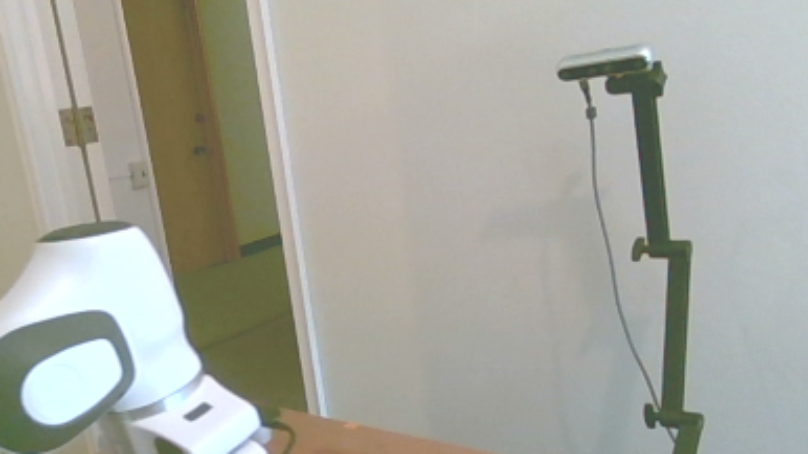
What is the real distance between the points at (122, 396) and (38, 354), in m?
0.069
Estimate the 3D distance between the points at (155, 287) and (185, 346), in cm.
5.5
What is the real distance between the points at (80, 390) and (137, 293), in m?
0.081
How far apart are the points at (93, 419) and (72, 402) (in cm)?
2.0
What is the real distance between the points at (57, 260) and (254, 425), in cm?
18.1
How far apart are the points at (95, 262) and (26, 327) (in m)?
0.065
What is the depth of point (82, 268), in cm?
56.1
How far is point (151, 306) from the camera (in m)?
0.589
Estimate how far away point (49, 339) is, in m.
0.526
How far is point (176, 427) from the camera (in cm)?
59.6
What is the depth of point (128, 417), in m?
0.604
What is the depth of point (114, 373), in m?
0.554
